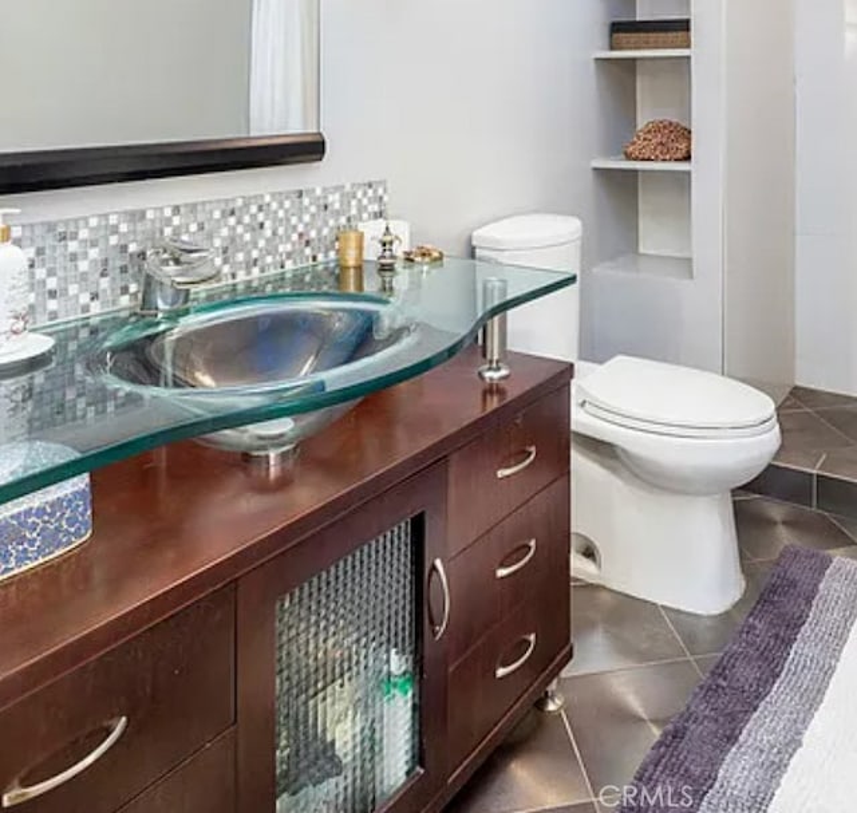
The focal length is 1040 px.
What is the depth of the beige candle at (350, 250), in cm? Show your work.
Edges: (350, 228), (350, 268)
Physical size ≈ 7.7 cm
Size in pixels = 268 − 228 = 40 px
Depth = focal length × physical size ÷ size in pixels = 1040 × 7.7 ÷ 40 = 200.2 cm
